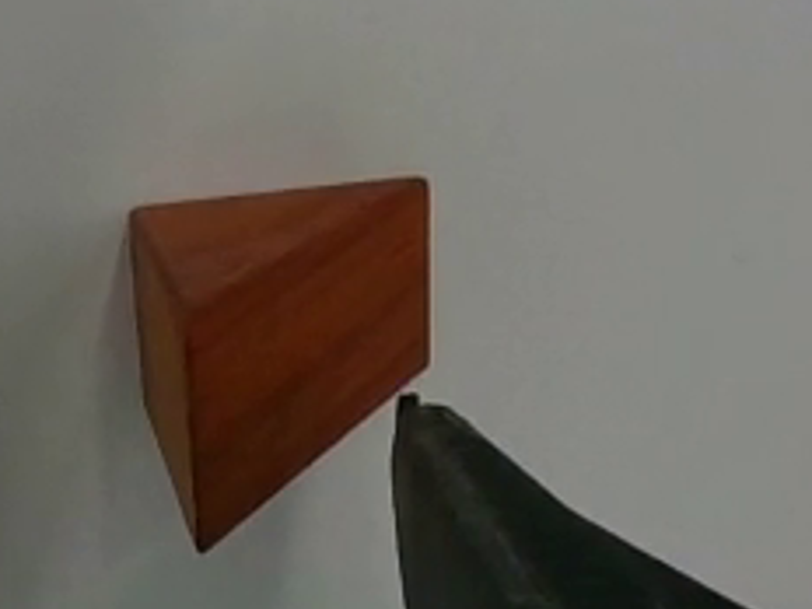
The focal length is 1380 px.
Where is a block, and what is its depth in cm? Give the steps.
Position in the image: (285, 299)
Edges: (276, 195), (304, 470)
Size in the image = sqrt((304 - 276)**2 + (470 - 195)**2) = 276 px
Actual size ~ 3.5 cm
Distance from the camera = focal length * actual size / size in the image = 1380 * 3.5 / 276 = 17.5 cm
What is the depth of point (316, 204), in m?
0.178
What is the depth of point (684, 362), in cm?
20.8
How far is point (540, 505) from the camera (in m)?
0.110
